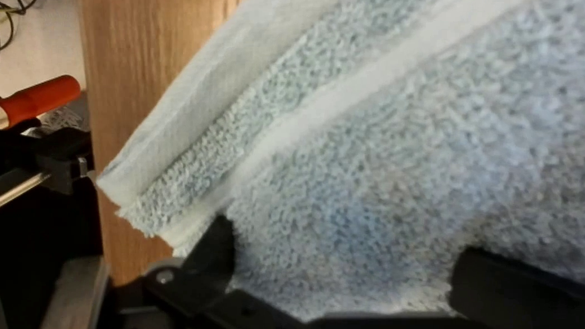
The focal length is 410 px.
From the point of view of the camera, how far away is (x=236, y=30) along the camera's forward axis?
11.8 cm

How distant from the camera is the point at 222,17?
0.415ft

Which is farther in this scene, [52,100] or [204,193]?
[52,100]

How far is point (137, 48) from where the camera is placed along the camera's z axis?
5.47 inches

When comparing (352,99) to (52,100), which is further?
(52,100)

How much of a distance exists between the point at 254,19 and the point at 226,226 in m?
0.065

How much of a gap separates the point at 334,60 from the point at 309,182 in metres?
0.036

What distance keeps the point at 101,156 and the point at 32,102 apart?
0.188 metres

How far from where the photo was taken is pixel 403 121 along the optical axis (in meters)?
0.115

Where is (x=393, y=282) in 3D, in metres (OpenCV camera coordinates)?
(0.033, 0.038, 0.133)

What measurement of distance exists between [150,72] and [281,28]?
5.3cm

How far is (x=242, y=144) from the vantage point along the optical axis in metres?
0.132

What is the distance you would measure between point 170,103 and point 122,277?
109 mm

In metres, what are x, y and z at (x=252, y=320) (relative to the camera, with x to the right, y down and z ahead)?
(-0.008, 0.032, 0.081)

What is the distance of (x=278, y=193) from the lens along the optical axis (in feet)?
0.421

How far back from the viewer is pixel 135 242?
0.182 meters

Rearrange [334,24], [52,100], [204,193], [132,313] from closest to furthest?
[132,313]
[334,24]
[204,193]
[52,100]

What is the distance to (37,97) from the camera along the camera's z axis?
0.309 meters

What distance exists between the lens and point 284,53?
0.121m

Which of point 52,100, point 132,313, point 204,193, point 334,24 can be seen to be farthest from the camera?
point 52,100

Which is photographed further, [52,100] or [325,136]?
[52,100]

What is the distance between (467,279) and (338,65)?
2.90 inches

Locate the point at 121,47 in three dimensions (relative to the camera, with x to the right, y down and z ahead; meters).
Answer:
(-0.059, -0.040, 0.140)
